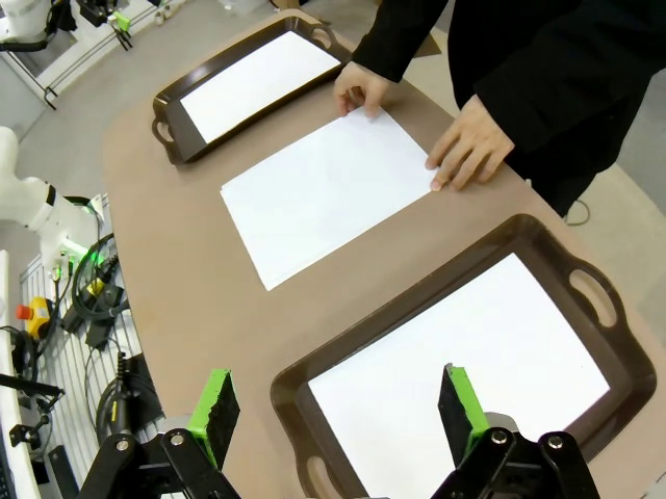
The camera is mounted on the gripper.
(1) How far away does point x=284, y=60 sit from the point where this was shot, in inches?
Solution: 27.6 inches, roughly.
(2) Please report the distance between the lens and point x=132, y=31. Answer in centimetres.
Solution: Depth: 315.1 centimetres.
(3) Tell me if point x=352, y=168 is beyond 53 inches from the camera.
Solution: Nope.
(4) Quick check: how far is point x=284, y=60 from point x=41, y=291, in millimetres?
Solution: About 871 millimetres.
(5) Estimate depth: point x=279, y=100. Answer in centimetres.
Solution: Roughly 61.7 centimetres.
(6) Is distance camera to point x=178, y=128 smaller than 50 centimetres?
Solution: Nope.
